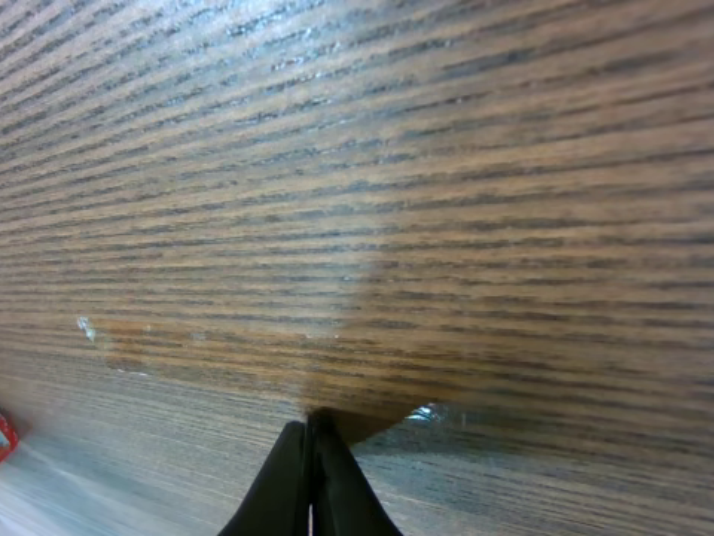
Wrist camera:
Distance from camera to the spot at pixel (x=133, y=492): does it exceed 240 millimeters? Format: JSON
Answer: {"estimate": false}
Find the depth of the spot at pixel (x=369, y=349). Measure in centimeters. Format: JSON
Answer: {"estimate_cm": 7.6}
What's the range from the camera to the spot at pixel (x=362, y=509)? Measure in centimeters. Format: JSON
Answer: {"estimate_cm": 6.1}
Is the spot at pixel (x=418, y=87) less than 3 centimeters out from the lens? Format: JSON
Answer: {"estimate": false}
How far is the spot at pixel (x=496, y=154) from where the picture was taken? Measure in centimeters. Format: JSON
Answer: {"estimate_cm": 5.1}
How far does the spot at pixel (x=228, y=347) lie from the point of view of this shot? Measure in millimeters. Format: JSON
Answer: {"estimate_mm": 91}
